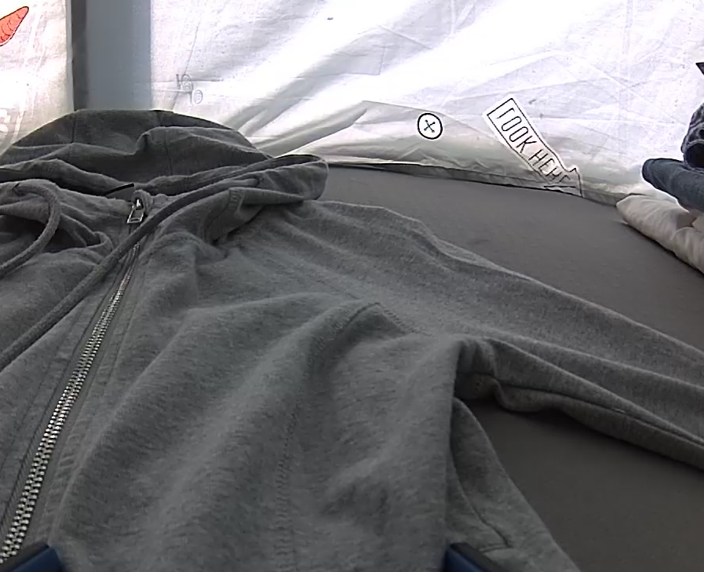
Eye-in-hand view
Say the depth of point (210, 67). About 20.6 in.
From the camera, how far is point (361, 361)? 8.7 in.
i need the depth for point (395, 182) I'd estimate 21.2 in.
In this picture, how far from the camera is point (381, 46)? About 21.4 in from the camera.
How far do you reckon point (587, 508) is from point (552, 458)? Approximately 1.0 in.
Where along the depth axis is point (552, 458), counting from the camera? Point (552, 458) sits about 8.2 in away.
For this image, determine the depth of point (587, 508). The camera is 7.3 in from point (587, 508).
